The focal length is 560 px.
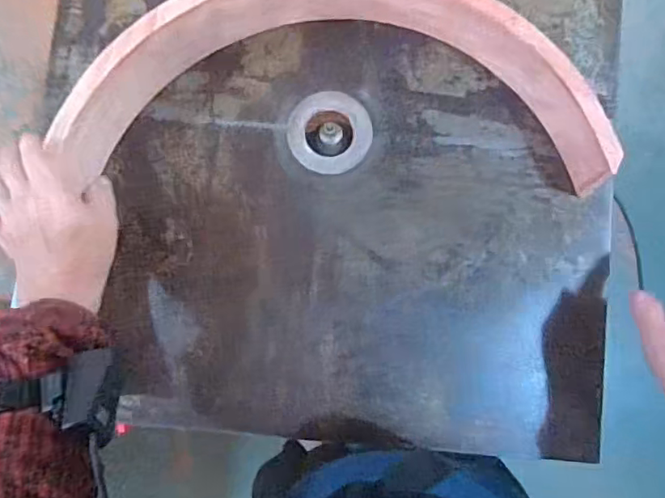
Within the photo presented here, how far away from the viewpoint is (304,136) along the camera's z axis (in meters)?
0.63

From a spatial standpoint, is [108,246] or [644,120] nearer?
[108,246]

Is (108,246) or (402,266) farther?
(402,266)

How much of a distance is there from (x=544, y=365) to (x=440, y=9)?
0.39 metres

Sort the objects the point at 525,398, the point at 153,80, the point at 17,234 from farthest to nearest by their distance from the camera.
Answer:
the point at 153,80, the point at 525,398, the point at 17,234

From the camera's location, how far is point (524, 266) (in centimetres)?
59.7

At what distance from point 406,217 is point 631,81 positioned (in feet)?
3.92

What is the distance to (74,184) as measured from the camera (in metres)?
0.58

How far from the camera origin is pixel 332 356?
594 mm

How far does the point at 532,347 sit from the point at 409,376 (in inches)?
5.41

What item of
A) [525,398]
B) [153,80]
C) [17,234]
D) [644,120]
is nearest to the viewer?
[17,234]

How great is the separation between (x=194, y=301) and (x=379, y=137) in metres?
0.27

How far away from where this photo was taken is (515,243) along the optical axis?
60.1cm

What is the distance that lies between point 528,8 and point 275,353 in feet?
1.60

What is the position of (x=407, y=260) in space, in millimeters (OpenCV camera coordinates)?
(83, 14, 603)

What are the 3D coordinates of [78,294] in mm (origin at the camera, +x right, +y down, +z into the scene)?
(-210, 39, 479)

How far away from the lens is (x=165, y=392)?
597 mm

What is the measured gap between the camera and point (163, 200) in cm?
62.9

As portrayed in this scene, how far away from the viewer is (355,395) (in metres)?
0.59

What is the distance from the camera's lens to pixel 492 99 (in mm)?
625

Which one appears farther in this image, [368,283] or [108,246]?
[368,283]

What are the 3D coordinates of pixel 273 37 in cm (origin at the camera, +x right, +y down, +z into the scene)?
(-6.5, -24.0, 65.5)

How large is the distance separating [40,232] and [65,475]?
0.21 metres
